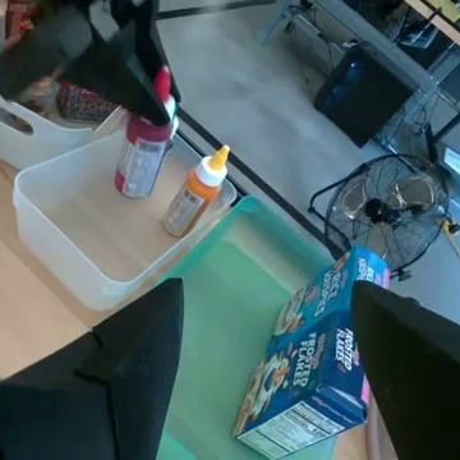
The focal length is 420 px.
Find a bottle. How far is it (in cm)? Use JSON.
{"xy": [197, 196], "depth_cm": 40.8}
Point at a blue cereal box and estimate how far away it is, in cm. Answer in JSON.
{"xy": [304, 404], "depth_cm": 28.1}
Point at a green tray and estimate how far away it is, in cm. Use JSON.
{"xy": [253, 262], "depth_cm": 48.2}
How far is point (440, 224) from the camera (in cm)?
156.4
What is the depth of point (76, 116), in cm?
47.3
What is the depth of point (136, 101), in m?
0.290
